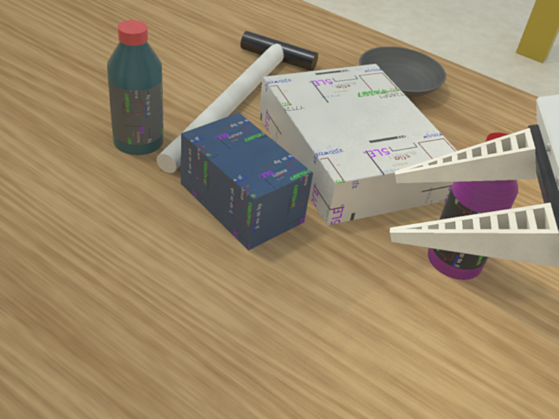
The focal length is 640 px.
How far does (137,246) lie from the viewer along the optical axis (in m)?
0.624

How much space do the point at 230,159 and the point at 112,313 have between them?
0.183 meters

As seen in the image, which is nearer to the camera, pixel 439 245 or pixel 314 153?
pixel 439 245

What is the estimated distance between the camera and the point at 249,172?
2.025 ft

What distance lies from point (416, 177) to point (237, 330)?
0.846 feet

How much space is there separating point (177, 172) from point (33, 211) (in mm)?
157

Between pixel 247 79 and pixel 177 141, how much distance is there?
16.2cm

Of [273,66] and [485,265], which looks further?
[273,66]

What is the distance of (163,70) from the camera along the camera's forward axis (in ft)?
2.853

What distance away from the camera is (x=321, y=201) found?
67.6 cm

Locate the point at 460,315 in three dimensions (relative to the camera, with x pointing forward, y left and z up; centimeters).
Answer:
(60.3, -17.0, -9.9)

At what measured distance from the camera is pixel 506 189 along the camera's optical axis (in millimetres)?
568

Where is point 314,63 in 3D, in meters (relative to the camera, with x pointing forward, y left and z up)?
(0.905, -0.050, 0.206)

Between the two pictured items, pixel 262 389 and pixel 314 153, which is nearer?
pixel 262 389

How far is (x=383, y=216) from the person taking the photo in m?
0.695

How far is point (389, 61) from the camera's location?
932 millimetres

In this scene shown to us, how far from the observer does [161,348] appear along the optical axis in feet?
1.774
